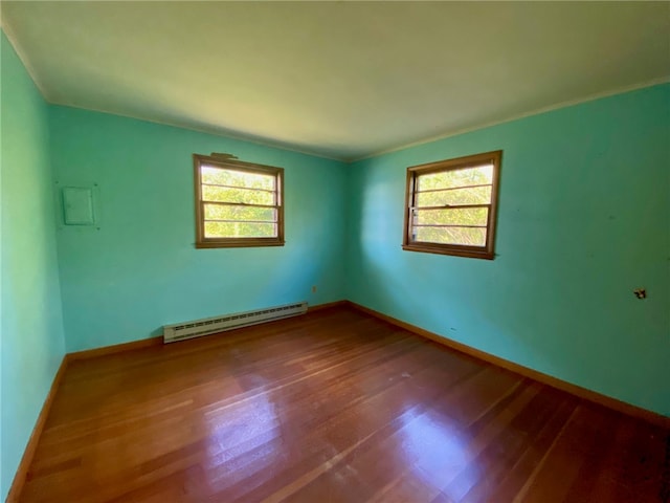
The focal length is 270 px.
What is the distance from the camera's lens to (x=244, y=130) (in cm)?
298

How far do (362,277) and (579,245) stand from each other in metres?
2.62

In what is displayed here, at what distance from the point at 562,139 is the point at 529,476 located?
8.01 ft

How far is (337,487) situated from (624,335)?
7.63 feet

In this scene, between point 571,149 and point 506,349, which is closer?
point 571,149

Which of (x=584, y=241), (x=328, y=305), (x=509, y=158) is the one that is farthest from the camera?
(x=328, y=305)

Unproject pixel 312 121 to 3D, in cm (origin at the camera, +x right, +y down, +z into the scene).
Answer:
(-22, -129, 265)

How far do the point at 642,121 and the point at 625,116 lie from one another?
0.10 m

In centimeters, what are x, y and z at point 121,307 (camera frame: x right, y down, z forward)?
(-220, 58, 276)

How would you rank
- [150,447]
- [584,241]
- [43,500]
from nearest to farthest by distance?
[43,500] < [150,447] < [584,241]

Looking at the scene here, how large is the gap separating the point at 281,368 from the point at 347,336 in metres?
1.00

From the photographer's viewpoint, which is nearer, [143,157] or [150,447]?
[150,447]

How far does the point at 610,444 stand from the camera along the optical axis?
5.63 ft

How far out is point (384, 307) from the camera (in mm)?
3898

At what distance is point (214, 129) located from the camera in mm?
2967

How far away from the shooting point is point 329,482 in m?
1.42

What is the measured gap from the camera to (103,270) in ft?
8.66

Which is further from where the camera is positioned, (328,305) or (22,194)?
(328,305)

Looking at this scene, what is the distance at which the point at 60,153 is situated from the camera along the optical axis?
2383 mm

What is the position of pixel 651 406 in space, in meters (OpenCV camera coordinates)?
(2.26, 1.10, 1.91)

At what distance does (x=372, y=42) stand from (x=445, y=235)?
2194 mm

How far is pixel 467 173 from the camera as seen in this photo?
9.62 ft

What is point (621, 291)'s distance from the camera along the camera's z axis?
2.01 m
